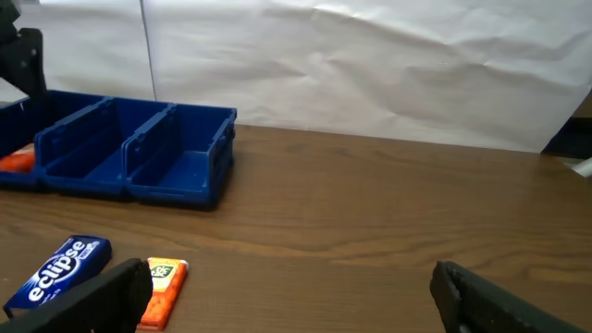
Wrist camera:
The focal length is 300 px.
If someone accidentally deleted half the image and the part of the orange box at 176,271 survived, which half went, right or left?
A: right B: left

A

From the wrist camera's view, which side of the blue pack faces away from the gripper: left or right?
A: right B: left

B

